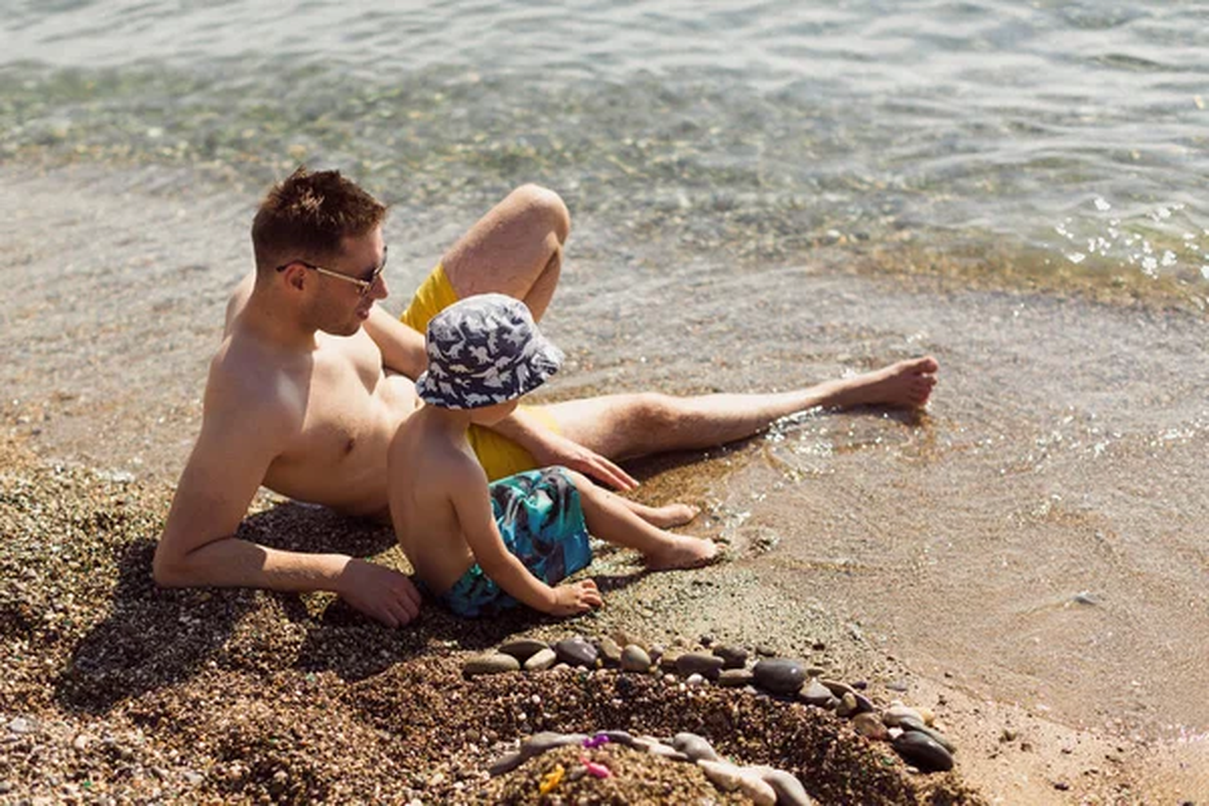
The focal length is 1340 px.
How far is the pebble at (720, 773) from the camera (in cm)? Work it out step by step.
Opposite edges: (697, 764), (737, 772)
Physical span: about 10.6 cm
Apparent span = sqrt((737 - 697)^2 + (772 - 764)^2) = 41 px
Distance = focal length * physical span / apparent span = 1340 * 10.6 / 41 = 346.4 cm
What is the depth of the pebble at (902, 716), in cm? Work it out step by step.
Opposite edges: (882, 714), (927, 717)
Physical span: about 13.4 cm
Apparent span = sqrt((927 - 882)^2 + (717 - 714)^2) = 45 px
Distance = focal length * physical span / apparent span = 1340 * 13.4 / 45 = 399.0 cm
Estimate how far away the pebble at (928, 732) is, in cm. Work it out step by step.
Opposite edges: (902, 722), (956, 747)
Physical span: about 17.4 cm
Apparent span = sqrt((956 - 902)^2 + (747 - 722)^2) = 60 px
Distance = focal length * physical span / apparent span = 1340 * 17.4 / 60 = 388.6 cm
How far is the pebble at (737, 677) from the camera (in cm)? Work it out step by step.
Opposite edges: (717, 678), (753, 678)
Physical span: about 10.9 cm
Apparent span = 753 - 717 = 36 px
Distance = focal length * physical span / apparent span = 1340 * 10.9 / 36 = 405.7 cm
